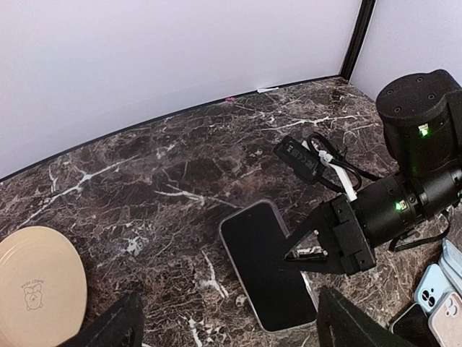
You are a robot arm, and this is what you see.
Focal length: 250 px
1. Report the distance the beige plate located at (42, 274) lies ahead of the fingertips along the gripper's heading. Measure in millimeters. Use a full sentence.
Along the gripper's pointing direction, the beige plate located at (42, 274) lies ahead of the fingertips by 120 millimeters.
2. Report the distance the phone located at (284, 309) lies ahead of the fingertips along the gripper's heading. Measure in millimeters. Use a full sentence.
Along the gripper's pointing direction, the phone located at (284, 309) lies ahead of the fingertips by 104 millimeters.
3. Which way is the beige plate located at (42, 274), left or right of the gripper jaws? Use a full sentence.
To reach the beige plate located at (42, 274), the hand has to go left.
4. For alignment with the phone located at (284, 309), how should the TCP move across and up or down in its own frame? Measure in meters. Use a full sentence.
To center the phone located at (284, 309) on the tool axis, the gripper moves 0.065 meters to the right and 0.155 meters down.
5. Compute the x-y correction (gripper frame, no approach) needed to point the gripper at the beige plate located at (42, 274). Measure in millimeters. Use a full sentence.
Aligning the claw with the beige plate located at (42, 274) in the gripper's own frame takes 262 millimeters to the left and 149 millimeters down.
